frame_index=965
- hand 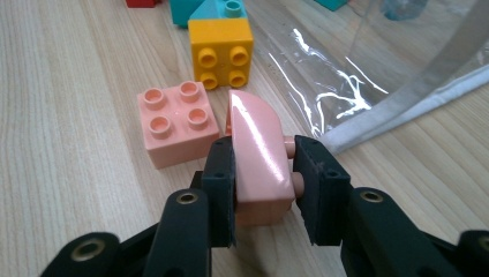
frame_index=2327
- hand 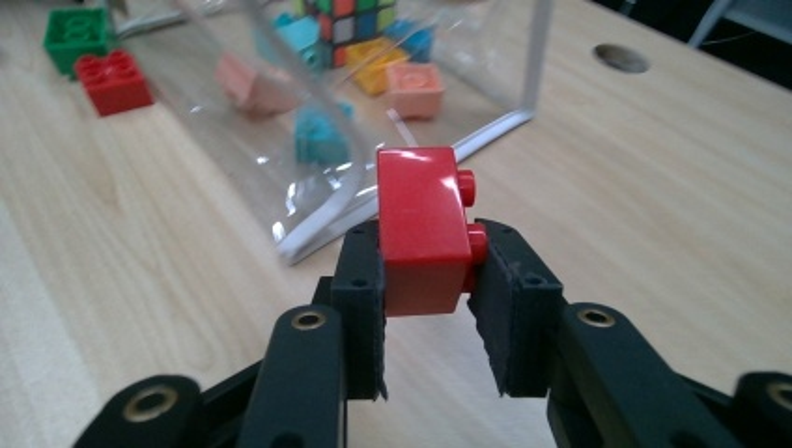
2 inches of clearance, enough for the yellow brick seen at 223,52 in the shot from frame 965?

Yep

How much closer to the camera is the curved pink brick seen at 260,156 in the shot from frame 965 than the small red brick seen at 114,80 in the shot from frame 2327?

5.9 inches

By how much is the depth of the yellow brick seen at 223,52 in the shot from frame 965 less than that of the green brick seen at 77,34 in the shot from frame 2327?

5.1 inches

